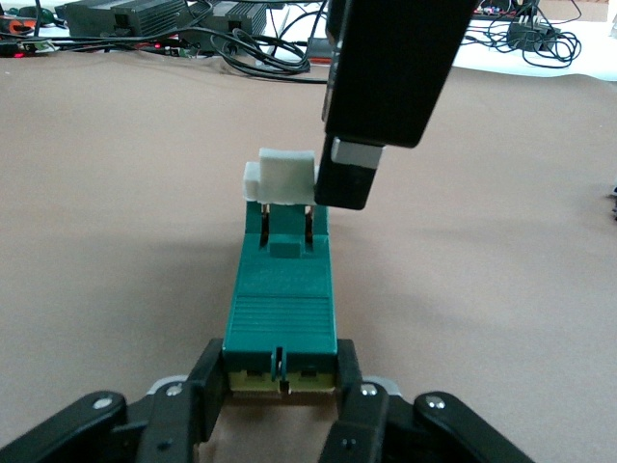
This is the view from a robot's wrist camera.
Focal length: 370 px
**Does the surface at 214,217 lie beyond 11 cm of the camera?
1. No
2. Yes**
2. Yes

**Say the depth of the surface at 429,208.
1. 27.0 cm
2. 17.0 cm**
1. 27.0 cm

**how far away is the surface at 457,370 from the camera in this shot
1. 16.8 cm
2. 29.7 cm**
1. 16.8 cm

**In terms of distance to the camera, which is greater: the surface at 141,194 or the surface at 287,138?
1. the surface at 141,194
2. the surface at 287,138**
2. the surface at 287,138

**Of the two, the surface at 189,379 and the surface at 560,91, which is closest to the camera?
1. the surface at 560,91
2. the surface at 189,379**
2. the surface at 189,379

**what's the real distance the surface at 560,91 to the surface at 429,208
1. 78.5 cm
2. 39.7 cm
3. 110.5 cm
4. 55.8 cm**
2. 39.7 cm

